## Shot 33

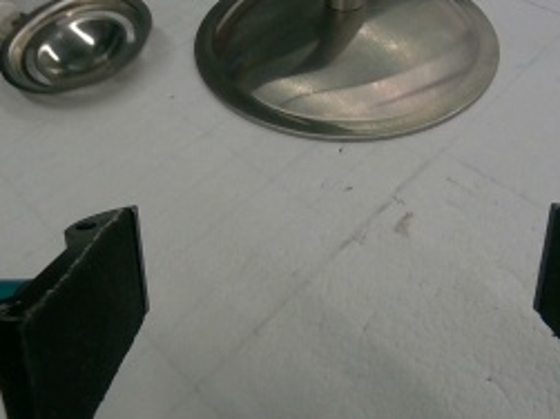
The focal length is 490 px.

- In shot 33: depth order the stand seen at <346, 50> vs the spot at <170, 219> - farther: the stand seen at <346, 50>
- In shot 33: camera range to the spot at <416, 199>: 6.8 inches
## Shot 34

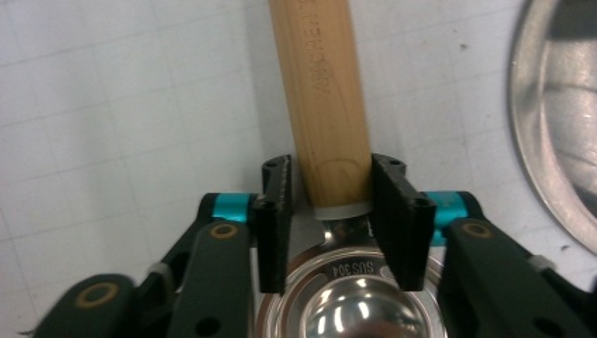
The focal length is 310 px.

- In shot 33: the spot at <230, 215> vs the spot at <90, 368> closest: the spot at <90, 368>
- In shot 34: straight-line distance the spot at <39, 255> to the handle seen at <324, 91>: 4.5 inches
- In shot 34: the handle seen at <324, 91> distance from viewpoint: 3.1 inches
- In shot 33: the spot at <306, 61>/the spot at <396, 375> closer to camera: the spot at <396, 375>
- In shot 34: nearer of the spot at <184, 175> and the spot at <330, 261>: the spot at <330, 261>
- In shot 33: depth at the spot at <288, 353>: 5.5 inches
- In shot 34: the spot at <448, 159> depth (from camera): 4.1 inches
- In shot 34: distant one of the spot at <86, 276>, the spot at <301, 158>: the spot at <86, 276>
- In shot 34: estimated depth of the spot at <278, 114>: 4.1 inches
